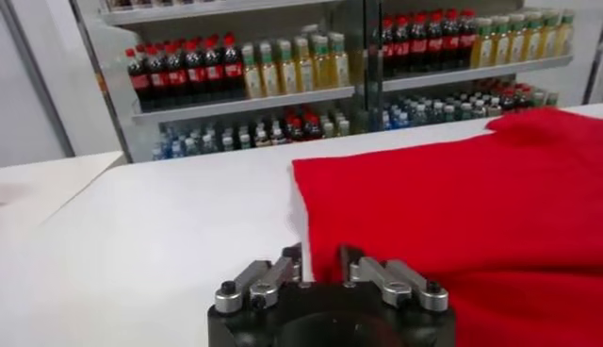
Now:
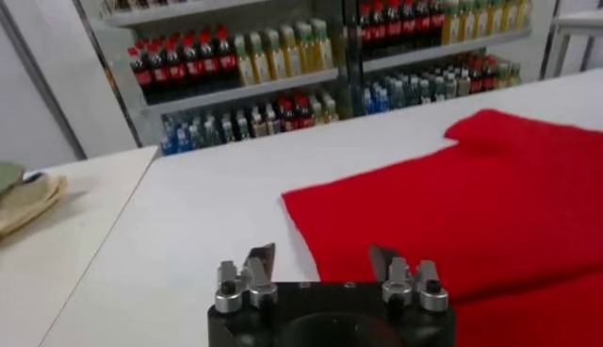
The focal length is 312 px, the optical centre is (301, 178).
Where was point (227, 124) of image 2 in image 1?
[228, 139]
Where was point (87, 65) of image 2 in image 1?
[89, 70]
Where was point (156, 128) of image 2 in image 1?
[152, 139]
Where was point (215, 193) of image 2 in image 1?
[167, 220]
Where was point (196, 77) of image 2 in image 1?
[197, 85]
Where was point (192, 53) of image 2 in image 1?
[195, 58]
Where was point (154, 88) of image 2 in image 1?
[151, 93]
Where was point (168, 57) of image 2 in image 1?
[168, 62]
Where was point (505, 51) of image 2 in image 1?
[540, 79]
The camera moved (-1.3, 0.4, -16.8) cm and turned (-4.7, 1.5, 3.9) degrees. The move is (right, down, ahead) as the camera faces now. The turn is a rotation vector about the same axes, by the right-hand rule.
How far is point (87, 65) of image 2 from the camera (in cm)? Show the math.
Match in image 1: (89, 70)
Lens distortion: small
With the camera's turn undone = (89, 70) rotated by (4.7, -1.5, -3.9) degrees = (62, 54)
Parallax in x = 62 − 87 = -25 px
Pixels from centre = 62 − 301 = -239 px
Depth = (focal length × move right − pixels from centre × move ahead) ÷ parallax = (312 × (-1.3) − (-239) × (-16.8)) ÷ (-25) = (-405.6 − 4015.2) ÷ (-25) = -4420.8 ÷ (-25) = 176.8 cm
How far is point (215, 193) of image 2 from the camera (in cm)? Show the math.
Match in image 1: (167, 220)
Lens distortion: small
With the camera's turn undone = (167, 220) rotated by (4.7, -1.5, -3.9) degrees = (161, 204)
Parallax in x = 161 − 215 = -54 px
Pixels from centre = 161 − 301 = -140 px
Depth = (focal length × move right − pixels from centre × move ahead) ÷ parallax = (312 × (-1.3) − (-140) × (-16.8)) ÷ (-54) = (-405.6 − 2352) ÷ (-54) = -2757.6 ÷ (-54) = 51.1 cm
